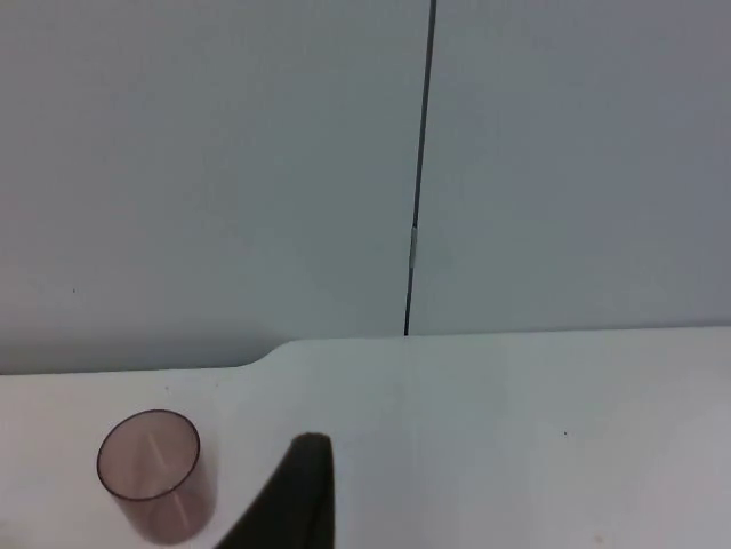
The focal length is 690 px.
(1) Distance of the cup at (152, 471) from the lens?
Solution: 0.535 m.
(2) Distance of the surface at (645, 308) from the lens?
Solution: 0.670 m.
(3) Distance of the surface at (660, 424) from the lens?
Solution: 0.618 m.
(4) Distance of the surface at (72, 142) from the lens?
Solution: 0.488 m.
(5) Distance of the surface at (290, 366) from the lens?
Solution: 0.661 m.
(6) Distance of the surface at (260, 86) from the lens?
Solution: 0.460 m.
